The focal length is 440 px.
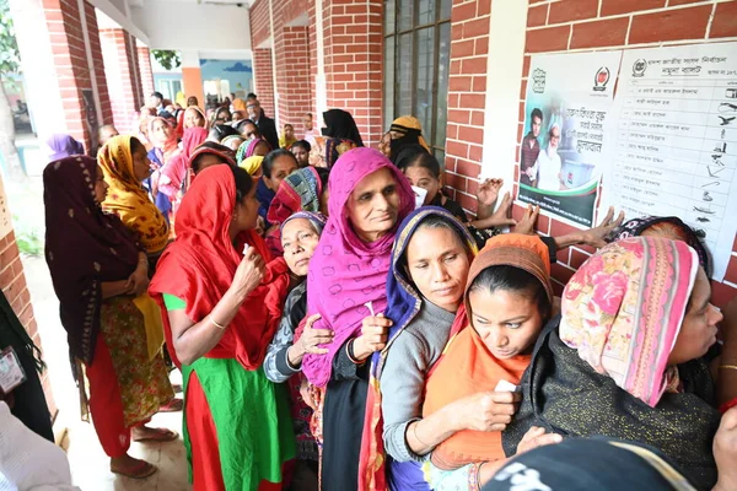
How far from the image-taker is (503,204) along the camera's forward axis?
2098mm

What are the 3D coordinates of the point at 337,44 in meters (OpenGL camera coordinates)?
(-0.30, 1.90, -4.20)

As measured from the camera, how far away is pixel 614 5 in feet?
4.56

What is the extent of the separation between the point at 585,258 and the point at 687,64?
715 millimetres

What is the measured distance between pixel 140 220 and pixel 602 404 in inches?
112

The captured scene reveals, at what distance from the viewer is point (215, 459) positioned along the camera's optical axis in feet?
6.14

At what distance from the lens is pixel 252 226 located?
75.4 inches

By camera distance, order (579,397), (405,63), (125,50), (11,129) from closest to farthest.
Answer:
(579,397)
(405,63)
(11,129)
(125,50)

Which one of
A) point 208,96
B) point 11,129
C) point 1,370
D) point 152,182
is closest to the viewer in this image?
point 1,370

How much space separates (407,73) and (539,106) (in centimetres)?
234

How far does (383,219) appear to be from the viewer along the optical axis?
154 cm

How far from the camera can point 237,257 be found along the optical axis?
1.79 meters

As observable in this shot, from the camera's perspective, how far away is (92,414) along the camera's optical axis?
232cm

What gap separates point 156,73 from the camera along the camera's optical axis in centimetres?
2230

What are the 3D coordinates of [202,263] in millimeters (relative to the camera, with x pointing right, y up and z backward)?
(-638, -68, -1701)

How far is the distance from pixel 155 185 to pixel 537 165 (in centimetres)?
423

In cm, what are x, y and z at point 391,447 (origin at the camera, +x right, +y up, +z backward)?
(6, -57, -126)

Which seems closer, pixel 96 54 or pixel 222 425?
pixel 222 425

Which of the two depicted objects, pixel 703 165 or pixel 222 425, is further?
pixel 222 425

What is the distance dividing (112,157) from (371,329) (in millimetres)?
2475

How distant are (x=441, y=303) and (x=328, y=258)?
0.44 metres

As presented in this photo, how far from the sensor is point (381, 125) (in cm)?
441

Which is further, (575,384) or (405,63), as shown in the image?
(405,63)
